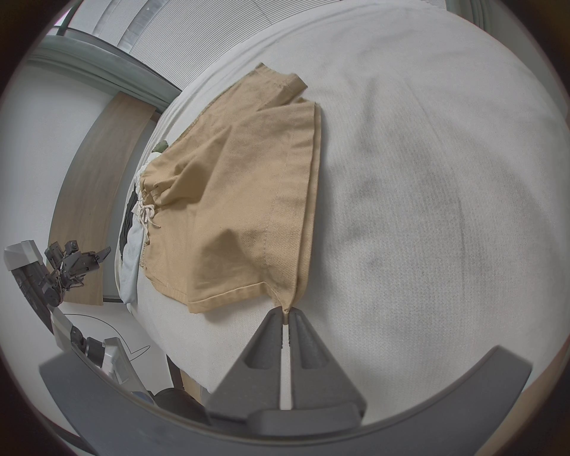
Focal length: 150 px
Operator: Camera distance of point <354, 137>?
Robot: Maybe 10.9 centimetres.
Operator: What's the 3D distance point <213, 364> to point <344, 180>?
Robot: Looks like 25.3 centimetres.
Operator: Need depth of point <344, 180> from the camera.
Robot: It's about 10.9 centimetres away.
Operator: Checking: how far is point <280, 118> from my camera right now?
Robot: Its depth is about 12.3 centimetres.
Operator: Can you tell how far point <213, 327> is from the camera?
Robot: About 15.3 centimetres from the camera.
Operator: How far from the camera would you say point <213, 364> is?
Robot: The camera is 14.6 centimetres from point <213, 364>.
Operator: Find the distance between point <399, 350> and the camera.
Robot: It's about 7.2 centimetres away.
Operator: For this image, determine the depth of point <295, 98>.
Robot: 15.3 centimetres, roughly.
